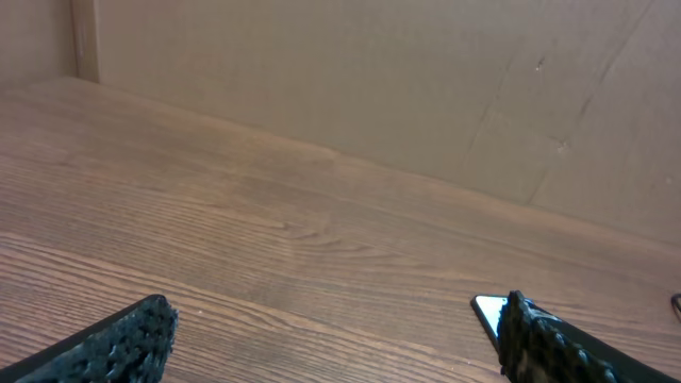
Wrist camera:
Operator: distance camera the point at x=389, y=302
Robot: approximately 34.1 cm
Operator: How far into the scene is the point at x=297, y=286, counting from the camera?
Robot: approximately 32.9 cm
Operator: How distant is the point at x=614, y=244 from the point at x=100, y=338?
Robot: approximately 72.7 cm
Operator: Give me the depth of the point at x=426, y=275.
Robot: approximately 39.0 cm
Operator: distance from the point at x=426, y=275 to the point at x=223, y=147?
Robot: approximately 35.1 cm
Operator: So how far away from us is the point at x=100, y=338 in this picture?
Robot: approximately 6.9 cm
